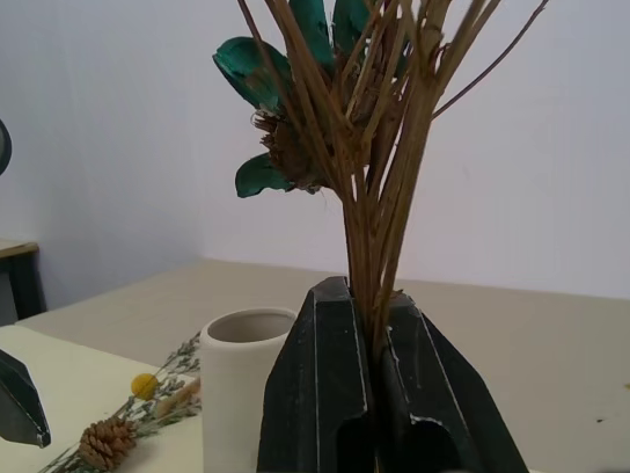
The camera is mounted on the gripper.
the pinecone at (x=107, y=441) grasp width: 0.037 m
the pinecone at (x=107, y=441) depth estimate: 0.354 m
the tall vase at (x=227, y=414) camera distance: 0.235 m
